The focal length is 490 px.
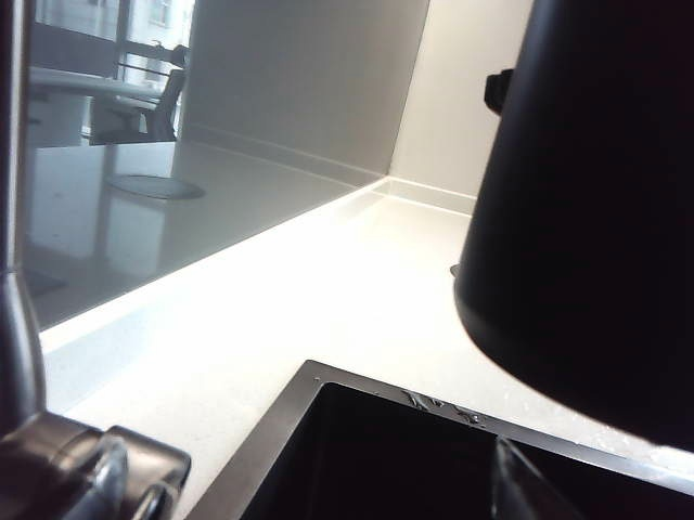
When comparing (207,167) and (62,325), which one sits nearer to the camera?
(62,325)

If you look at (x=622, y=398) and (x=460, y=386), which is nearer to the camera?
(x=622, y=398)

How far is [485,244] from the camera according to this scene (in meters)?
0.114

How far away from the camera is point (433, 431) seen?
0.382 m

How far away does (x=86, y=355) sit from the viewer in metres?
0.319

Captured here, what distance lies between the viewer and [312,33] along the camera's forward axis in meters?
0.604

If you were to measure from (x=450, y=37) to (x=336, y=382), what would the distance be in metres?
1.118

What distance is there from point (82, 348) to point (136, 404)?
0.051m

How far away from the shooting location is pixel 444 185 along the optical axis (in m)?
1.346

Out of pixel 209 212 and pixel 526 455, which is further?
pixel 209 212

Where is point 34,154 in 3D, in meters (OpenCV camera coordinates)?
(-0.174, -0.058, 0.267)

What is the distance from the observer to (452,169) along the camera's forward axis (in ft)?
4.361

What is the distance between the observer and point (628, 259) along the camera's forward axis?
8.8 cm

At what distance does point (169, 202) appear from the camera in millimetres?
407

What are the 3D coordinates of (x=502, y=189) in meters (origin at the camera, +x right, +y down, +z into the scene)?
(0.032, -0.016, 0.109)

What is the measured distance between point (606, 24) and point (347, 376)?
35.2cm

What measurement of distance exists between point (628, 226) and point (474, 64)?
1.294 metres

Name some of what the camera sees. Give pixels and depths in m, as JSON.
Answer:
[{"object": "mug", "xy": [586, 217], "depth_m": 0.091}]
